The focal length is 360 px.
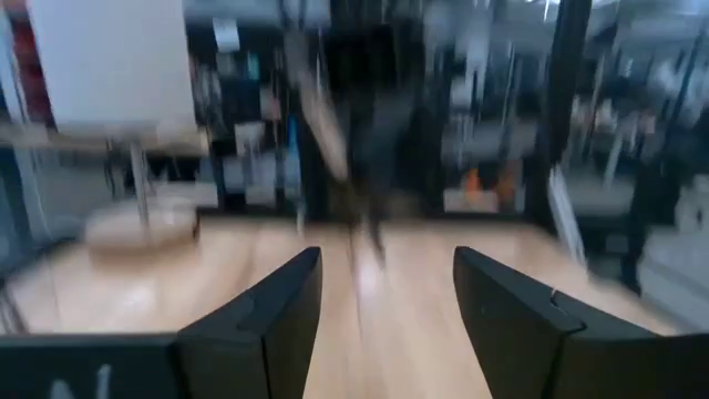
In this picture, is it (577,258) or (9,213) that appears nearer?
(577,258)

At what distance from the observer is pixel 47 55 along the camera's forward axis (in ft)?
1.289

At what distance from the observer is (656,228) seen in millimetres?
653

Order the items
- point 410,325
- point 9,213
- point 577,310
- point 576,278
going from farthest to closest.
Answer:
point 9,213
point 576,278
point 410,325
point 577,310

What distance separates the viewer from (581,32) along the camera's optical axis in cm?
53.2

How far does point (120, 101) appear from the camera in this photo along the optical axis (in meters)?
0.407

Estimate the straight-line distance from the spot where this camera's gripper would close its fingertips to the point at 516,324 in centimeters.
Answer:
4.4

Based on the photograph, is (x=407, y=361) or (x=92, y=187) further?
(x=92, y=187)

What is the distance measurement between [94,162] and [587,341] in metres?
4.192

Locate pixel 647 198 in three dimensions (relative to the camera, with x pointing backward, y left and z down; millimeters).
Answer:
(-653, -533, -7)

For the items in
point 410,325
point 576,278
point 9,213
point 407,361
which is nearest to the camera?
point 407,361

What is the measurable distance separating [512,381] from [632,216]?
0.762 m

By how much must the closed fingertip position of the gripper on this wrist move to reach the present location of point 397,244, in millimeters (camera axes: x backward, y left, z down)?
(-433, -49, 44)

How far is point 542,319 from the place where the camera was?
0.208 feet

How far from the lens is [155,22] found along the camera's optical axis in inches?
16.36

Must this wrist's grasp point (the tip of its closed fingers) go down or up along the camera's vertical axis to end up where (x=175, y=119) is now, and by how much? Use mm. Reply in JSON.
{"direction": "up", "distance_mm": 124}

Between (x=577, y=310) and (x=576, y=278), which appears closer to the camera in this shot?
(x=577, y=310)

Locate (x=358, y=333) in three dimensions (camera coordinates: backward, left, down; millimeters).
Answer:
(-341, -1, 124)

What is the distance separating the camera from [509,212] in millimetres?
643

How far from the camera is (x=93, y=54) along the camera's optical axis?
1.285 ft

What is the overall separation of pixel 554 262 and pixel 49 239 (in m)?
0.684

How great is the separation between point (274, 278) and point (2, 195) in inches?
115.44

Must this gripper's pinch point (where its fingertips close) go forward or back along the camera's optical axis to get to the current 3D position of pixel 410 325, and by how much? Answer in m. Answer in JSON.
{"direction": "forward", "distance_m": 0.247}

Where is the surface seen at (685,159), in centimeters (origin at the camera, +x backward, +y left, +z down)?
(-60.9, -56.2, -7.5)

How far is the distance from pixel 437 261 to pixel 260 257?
24.0 centimetres

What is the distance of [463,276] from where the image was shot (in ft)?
0.316

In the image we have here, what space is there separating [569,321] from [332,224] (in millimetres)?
553
